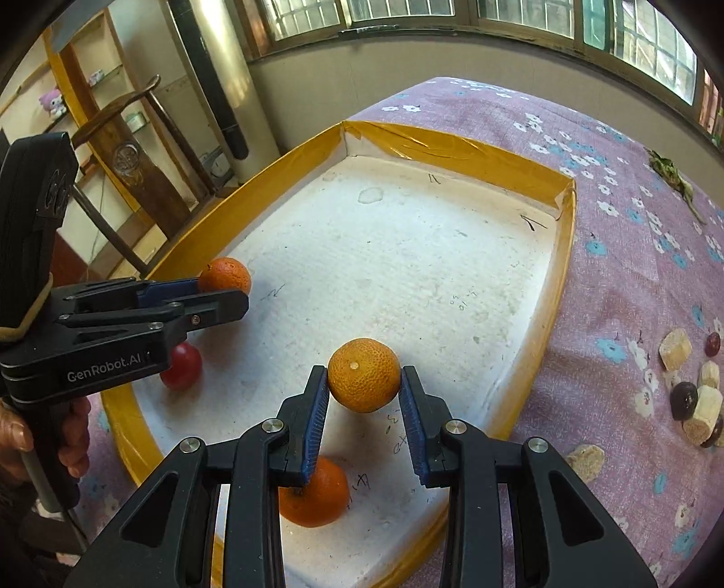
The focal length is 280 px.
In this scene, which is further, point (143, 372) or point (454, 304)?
point (454, 304)

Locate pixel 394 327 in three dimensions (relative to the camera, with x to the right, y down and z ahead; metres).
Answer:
(0.019, 0.014, 0.154)

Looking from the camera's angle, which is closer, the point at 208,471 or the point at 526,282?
the point at 208,471

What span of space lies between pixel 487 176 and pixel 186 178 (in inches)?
75.88

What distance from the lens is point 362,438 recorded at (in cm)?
12.4

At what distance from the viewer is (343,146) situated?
0.844 feet

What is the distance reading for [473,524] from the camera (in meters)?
0.041

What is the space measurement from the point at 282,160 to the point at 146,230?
4.776 feet

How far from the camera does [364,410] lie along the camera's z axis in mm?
108

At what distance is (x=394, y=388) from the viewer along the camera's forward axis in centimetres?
10.7

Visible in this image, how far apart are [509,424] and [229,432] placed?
0.141 meters

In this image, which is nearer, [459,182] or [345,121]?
[459,182]

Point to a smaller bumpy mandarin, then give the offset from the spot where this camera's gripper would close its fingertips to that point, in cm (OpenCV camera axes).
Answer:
(364, 381), offset (0.1, -0.6, -2.6)

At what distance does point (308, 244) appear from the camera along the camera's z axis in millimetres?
202

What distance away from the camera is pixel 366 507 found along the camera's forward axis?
104 mm

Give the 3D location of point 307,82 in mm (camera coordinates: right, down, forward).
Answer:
(-304, -1266, 1220)

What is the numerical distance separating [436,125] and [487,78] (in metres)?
0.918

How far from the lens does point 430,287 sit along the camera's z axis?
0.164 meters
